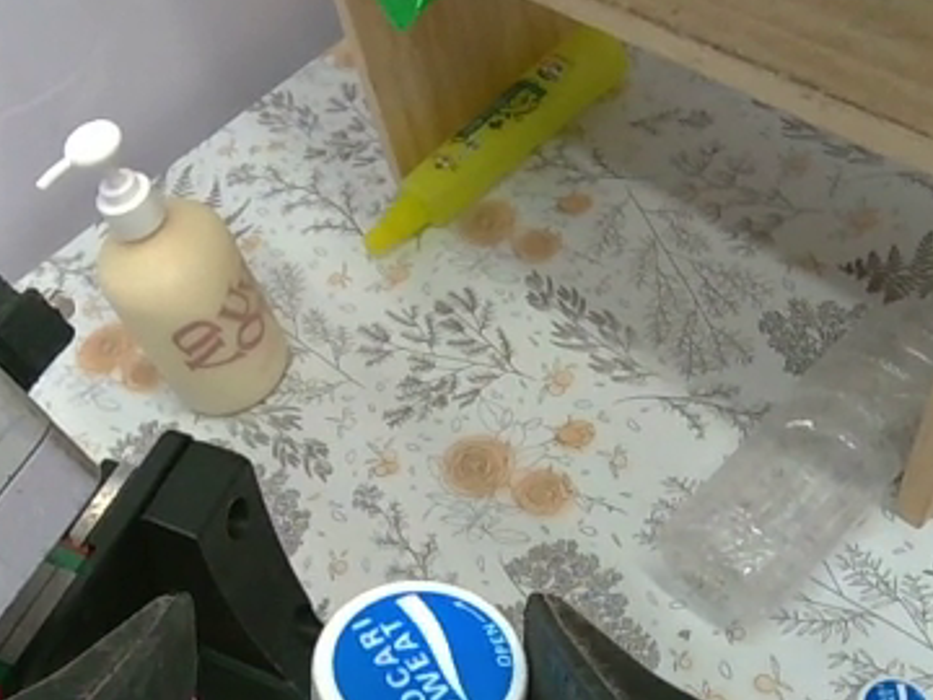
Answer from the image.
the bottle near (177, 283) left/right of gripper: left
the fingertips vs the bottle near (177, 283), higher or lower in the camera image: lower
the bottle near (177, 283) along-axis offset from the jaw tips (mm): 346
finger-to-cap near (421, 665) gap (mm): 17
